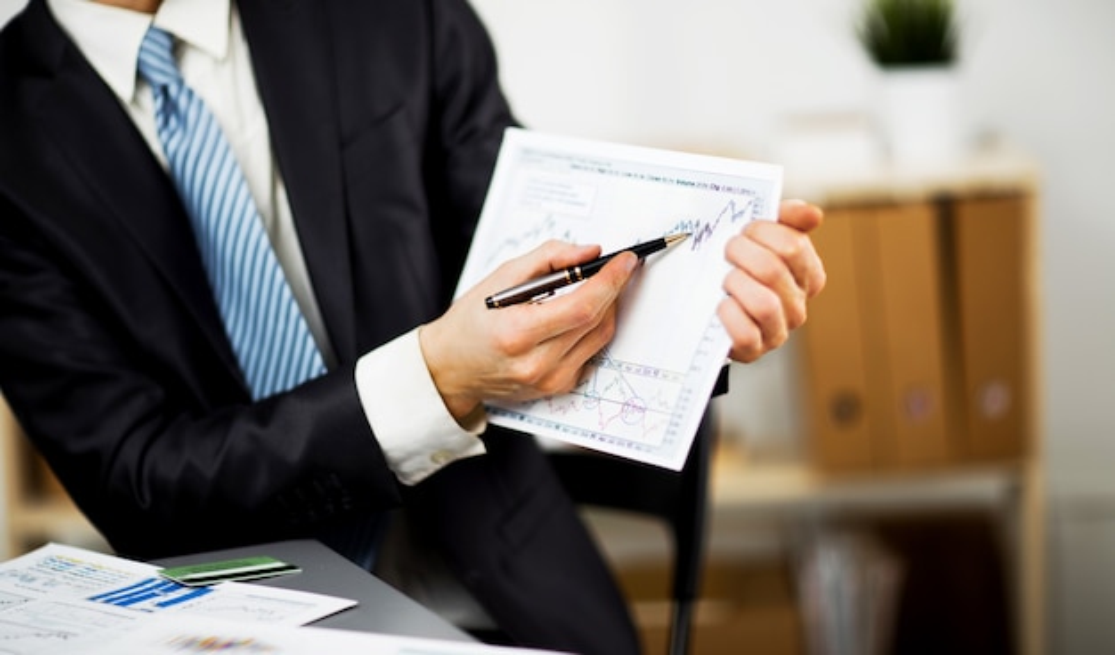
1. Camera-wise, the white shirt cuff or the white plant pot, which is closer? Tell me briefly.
The white shirt cuff.
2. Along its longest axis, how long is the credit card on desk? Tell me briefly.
Roughly 0.3 feet.
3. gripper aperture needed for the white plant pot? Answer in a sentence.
That'd be about 0.3 feet.
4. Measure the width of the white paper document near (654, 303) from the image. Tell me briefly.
Best guess: 0.7 feet.
